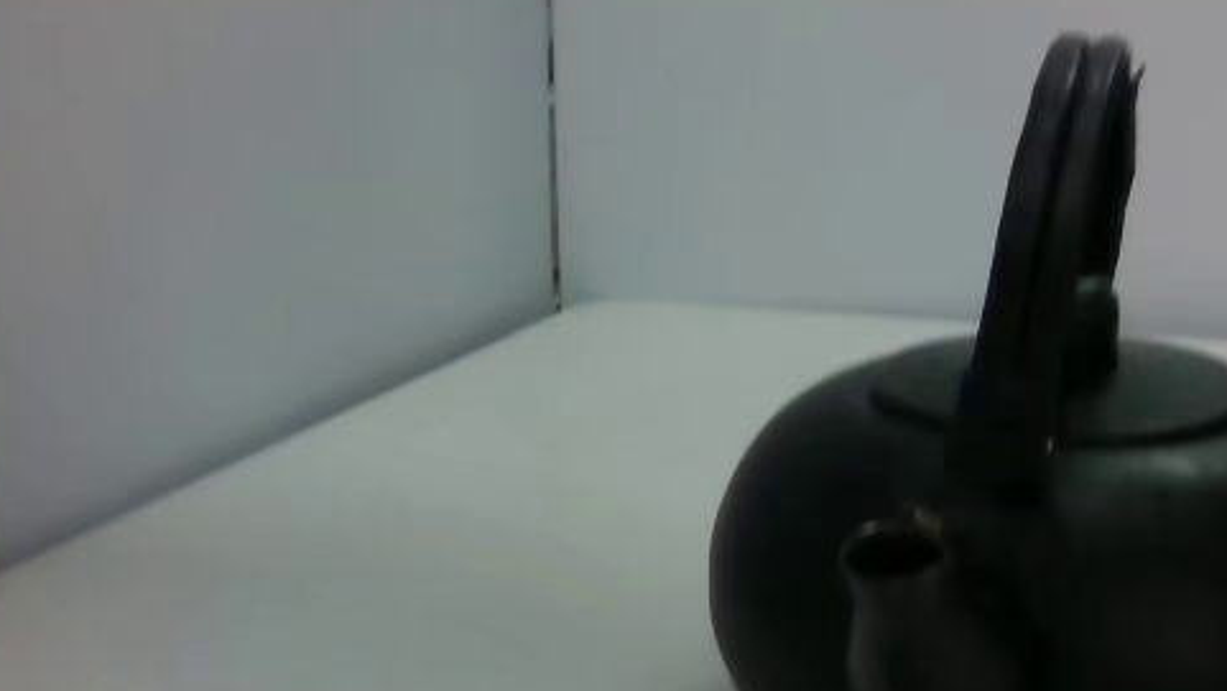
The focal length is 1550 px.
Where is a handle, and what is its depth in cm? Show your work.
Pixel: (1075, 151)
Endpoints: (1010, 486), (1115, 39)
Apparent size = √((1115 - 1010)² + (486 - 39)²) = 459 px
True size ≈ 8.6 cm
Depth = focal length × true size / apparent size = 1550 × 8.6 / 459 = 29.0 cm
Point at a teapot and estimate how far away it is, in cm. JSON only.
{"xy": [991, 546], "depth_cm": 27.1}
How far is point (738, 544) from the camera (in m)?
0.322
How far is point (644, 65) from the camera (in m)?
0.757
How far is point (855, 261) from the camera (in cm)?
74.0
